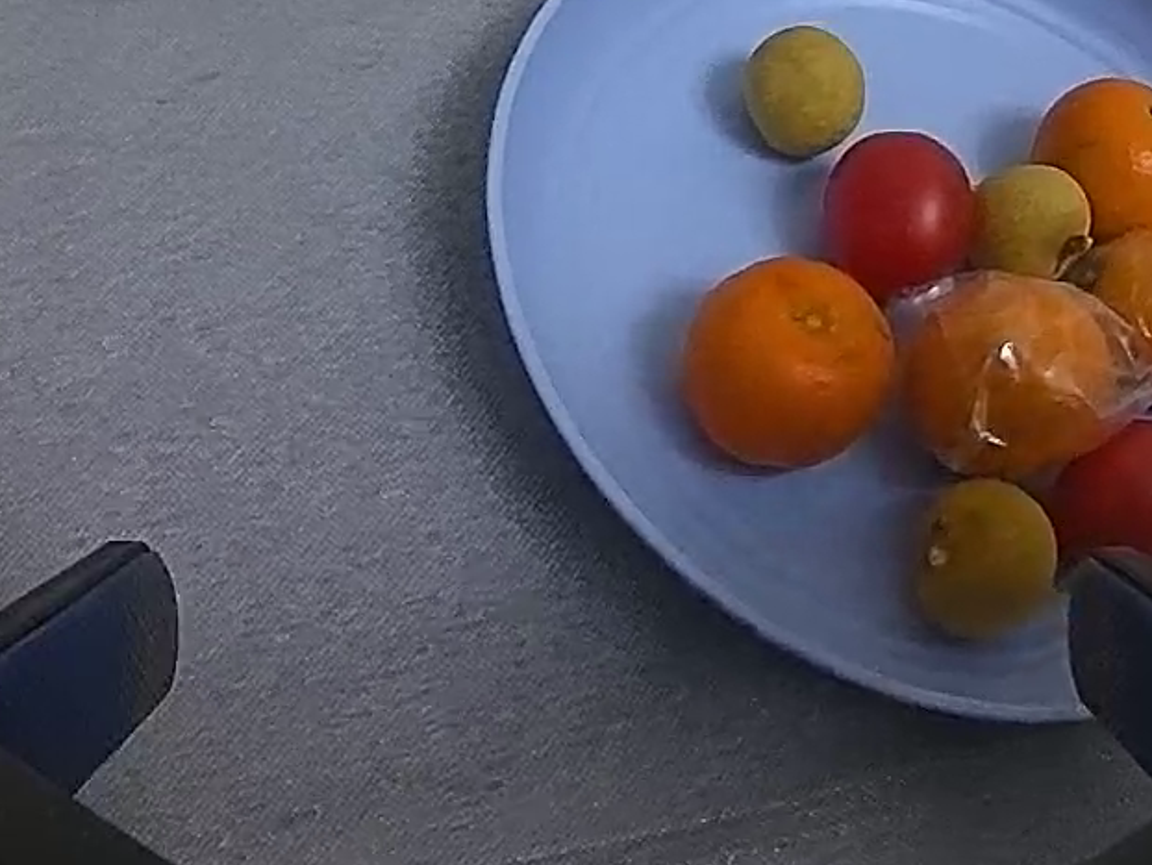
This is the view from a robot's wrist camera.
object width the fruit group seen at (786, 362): 38 millimeters.
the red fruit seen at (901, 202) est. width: 31 millimeters.
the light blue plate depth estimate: 281 millimeters.
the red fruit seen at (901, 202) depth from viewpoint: 269 millimeters.
